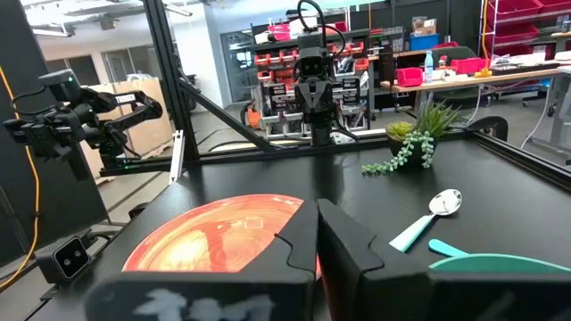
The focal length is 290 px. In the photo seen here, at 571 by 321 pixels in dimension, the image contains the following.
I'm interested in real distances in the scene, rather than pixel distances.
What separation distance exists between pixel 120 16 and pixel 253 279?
216.13 inches

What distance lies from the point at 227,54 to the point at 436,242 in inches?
194.18

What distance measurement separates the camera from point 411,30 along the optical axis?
3.78m

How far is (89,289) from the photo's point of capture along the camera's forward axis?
14.48 inches

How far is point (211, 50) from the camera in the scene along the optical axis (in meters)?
4.60

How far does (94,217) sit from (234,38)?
11.336 ft

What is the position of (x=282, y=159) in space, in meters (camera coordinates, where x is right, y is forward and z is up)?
(-0.013, 0.755, 0.007)

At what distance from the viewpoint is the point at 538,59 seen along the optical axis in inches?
87.98

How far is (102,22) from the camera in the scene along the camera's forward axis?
4.30 m

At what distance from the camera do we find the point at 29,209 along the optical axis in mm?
2038

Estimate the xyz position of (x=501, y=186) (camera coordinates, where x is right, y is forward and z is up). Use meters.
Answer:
(0.352, 0.462, -0.041)

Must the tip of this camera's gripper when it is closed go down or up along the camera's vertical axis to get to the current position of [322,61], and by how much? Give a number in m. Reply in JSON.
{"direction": "up", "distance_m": 0.222}

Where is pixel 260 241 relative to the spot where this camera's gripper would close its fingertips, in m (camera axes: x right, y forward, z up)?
(-0.049, 0.295, -0.094)

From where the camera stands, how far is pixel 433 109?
0.58 metres

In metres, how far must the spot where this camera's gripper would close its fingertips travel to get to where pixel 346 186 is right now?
0.45

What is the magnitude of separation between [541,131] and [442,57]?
1.28 metres

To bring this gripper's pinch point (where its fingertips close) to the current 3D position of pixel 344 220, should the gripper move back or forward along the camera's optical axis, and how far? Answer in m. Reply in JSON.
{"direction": "back", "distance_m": 0.027}

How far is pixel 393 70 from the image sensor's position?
2525mm

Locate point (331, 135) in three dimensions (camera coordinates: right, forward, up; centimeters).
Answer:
(12.3, 79.0, 7.5)

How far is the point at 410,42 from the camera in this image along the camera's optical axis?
368.4cm

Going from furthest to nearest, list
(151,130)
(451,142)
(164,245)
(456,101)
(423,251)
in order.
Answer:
(151,130)
(456,101)
(451,142)
(164,245)
(423,251)

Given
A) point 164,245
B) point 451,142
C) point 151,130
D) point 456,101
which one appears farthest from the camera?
point 151,130

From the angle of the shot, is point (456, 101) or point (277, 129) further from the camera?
point (456, 101)

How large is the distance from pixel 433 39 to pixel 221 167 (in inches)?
153.52

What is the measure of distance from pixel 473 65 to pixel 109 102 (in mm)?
2549

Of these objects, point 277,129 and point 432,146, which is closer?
point 432,146

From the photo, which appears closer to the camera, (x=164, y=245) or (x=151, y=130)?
(x=164, y=245)
